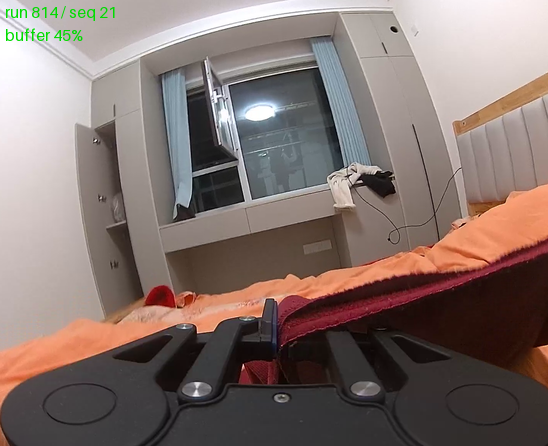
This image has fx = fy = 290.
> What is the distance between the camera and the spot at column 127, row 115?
About 216 cm.
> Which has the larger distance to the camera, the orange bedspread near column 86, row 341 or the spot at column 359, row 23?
The spot at column 359, row 23.
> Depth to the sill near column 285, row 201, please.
About 212 cm.
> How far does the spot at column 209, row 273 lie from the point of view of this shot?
About 266 cm.
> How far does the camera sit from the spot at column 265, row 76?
About 285 cm.
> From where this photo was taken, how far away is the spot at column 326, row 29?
About 239 cm.
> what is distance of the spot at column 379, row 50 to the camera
About 209 cm.
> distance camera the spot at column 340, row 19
About 216 cm.
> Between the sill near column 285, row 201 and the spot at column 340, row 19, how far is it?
About 182 cm.
